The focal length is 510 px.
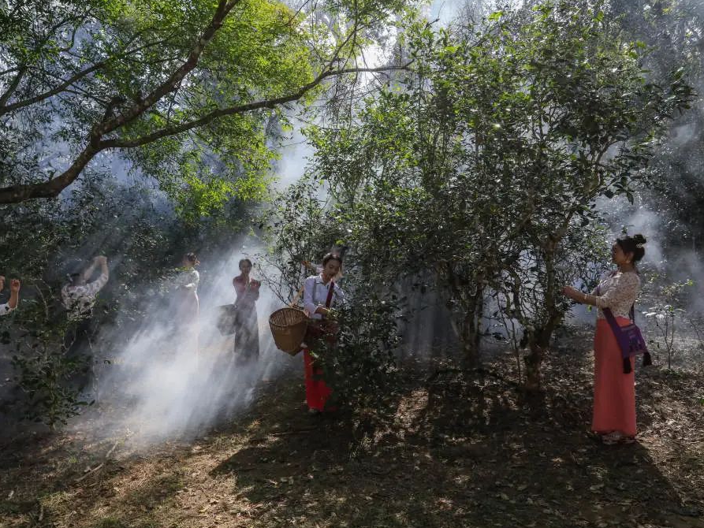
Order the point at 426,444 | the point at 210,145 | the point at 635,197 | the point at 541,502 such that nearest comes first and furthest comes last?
1. the point at 541,502
2. the point at 426,444
3. the point at 210,145
4. the point at 635,197

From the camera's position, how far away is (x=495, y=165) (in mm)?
4524

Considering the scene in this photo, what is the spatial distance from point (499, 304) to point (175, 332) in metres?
6.94

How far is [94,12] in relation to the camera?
6609 mm

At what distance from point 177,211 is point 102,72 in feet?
9.01

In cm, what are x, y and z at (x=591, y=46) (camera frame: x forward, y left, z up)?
(527, -237, 216)

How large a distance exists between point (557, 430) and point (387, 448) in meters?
1.49

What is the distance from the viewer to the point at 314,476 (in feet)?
12.9

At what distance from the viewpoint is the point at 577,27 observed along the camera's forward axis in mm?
4491

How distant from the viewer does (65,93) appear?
8.56 m

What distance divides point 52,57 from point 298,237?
391 centimetres

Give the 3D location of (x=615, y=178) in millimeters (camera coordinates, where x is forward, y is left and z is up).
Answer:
(4159, -2054, 669)

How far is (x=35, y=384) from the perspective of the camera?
471 centimetres

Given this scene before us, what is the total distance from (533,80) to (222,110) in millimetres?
3242

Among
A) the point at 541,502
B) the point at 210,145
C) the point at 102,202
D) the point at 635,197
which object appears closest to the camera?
the point at 541,502

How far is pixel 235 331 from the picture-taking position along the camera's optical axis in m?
7.98

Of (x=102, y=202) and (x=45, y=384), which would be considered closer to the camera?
(x=45, y=384)

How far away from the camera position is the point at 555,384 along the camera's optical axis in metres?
5.74

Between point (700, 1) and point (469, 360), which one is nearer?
point (469, 360)

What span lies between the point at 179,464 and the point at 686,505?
149 inches

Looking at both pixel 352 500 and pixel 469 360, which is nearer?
pixel 352 500

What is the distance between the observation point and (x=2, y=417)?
5.76 metres

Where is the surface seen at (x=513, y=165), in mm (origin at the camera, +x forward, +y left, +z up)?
(4389, -1343, 819)
